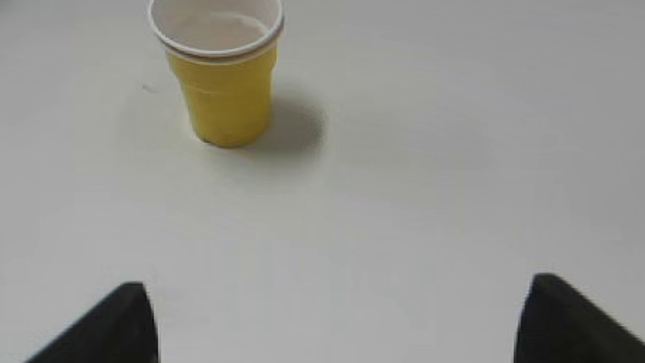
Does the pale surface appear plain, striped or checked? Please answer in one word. Plain
Looking at the gripper, is the paper cup @ (x=220, y=54) off to its left or its right? Left.
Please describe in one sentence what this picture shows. A yellow cup with a white interior rests on a pale surface, with two dark gripper fingers visible at the lower corners.
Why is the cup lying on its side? It is standing upright.
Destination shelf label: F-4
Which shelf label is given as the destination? The destination shelf label is F-4.
